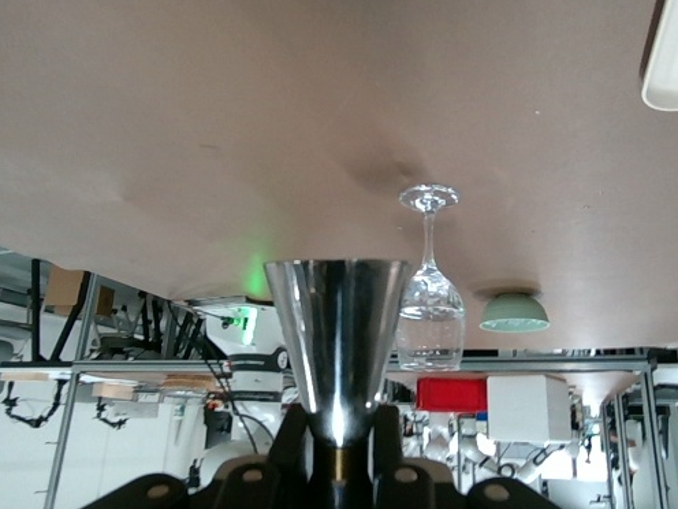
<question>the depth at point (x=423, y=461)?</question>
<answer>The camera is 12.9 centimeters from point (x=423, y=461).</answer>
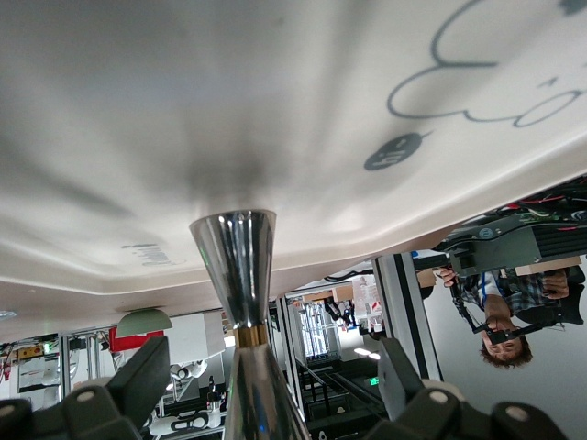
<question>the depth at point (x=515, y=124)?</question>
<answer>The camera is 11.0 centimeters from point (x=515, y=124).</answer>
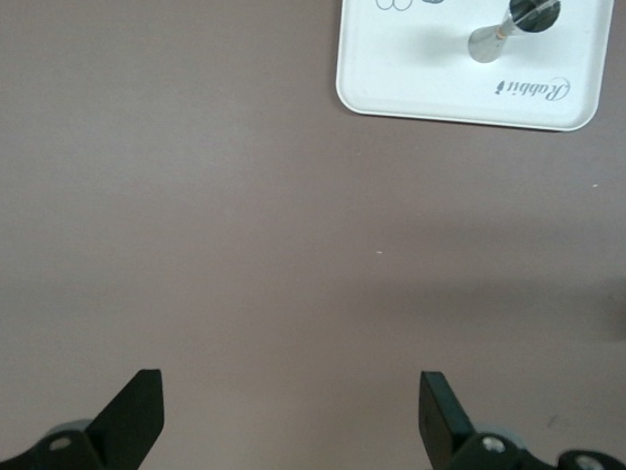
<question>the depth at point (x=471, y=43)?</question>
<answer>The camera is 50.3 centimeters from point (x=471, y=43).</answer>
